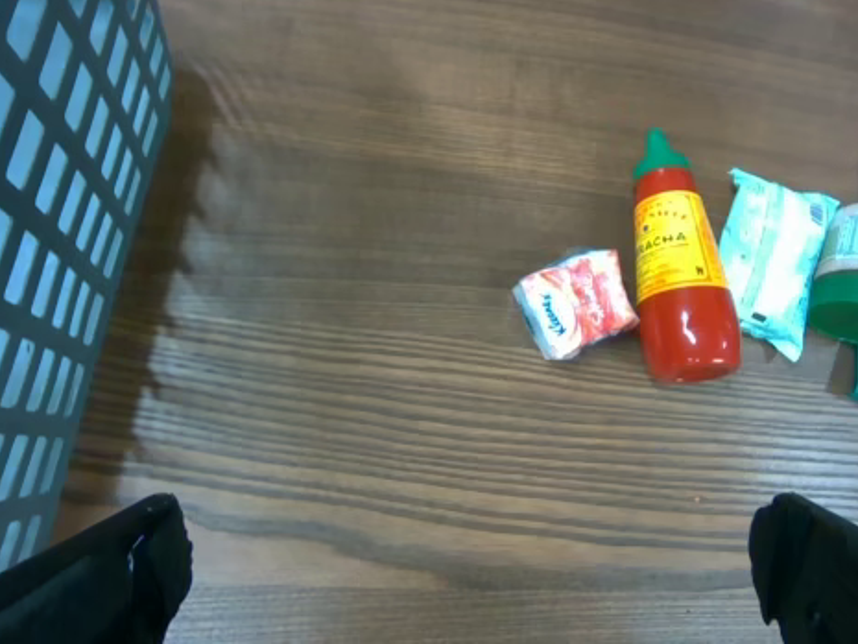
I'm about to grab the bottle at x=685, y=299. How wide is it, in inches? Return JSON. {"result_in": 1.9}
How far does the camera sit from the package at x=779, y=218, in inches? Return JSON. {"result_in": 16.8}
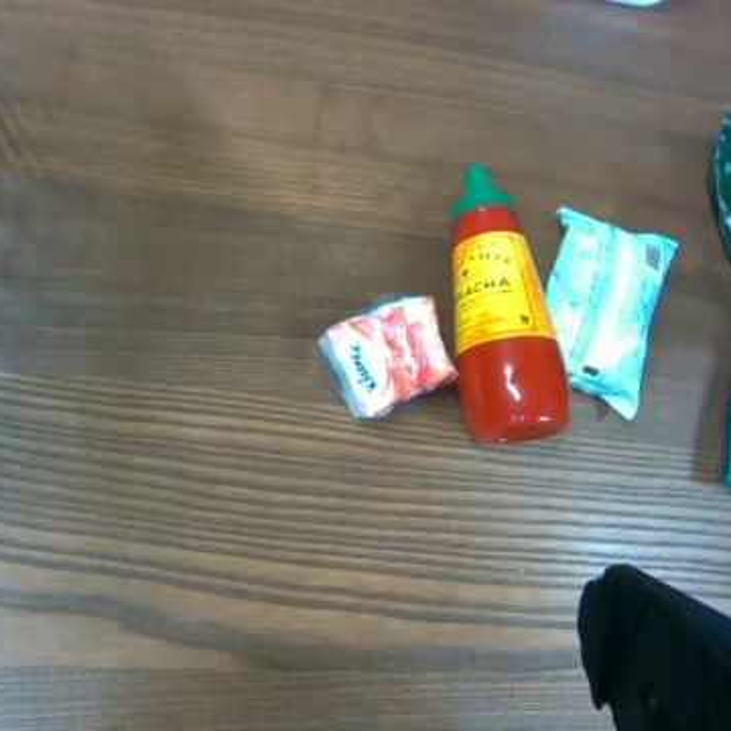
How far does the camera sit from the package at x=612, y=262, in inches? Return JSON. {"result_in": 16.4}
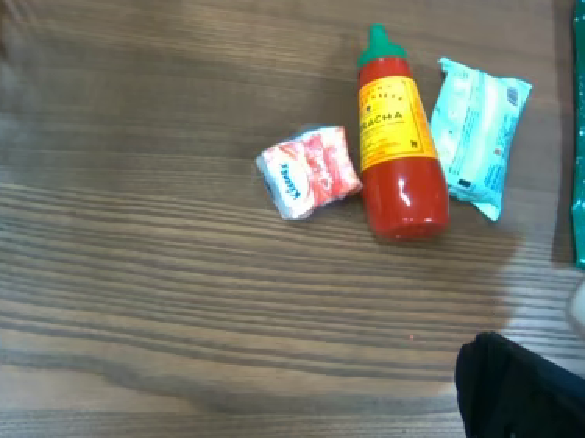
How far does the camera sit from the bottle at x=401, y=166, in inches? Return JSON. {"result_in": 14.4}
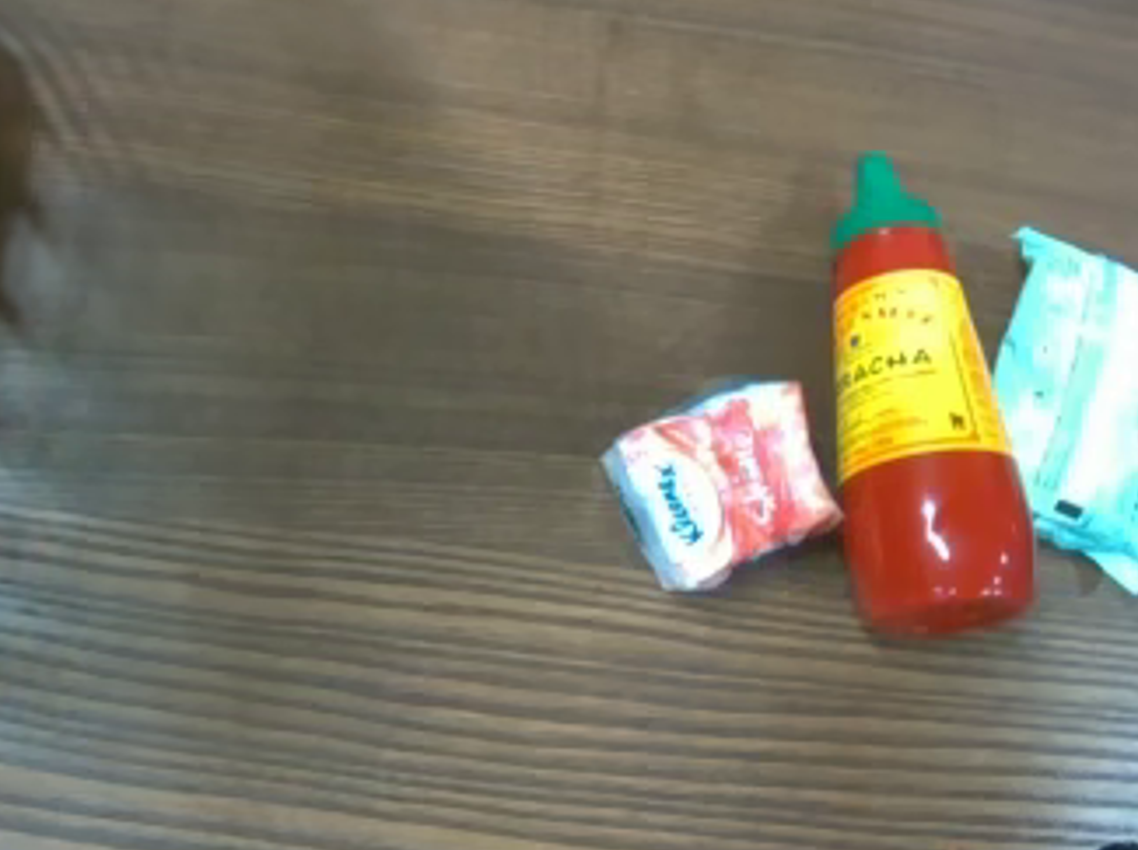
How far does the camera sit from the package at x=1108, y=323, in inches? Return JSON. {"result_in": 16.8}
